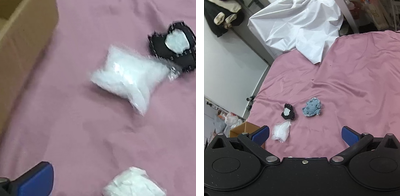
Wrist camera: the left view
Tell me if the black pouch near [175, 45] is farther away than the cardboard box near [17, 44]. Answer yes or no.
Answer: Yes.
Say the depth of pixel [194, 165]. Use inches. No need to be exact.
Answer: 10 inches.
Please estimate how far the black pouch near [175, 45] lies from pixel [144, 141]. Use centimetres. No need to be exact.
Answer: 11 centimetres.
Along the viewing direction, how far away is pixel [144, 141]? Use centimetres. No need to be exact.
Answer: 26 centimetres.
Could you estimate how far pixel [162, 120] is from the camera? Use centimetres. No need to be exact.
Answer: 27 centimetres.
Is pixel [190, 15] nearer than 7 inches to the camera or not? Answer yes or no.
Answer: No.
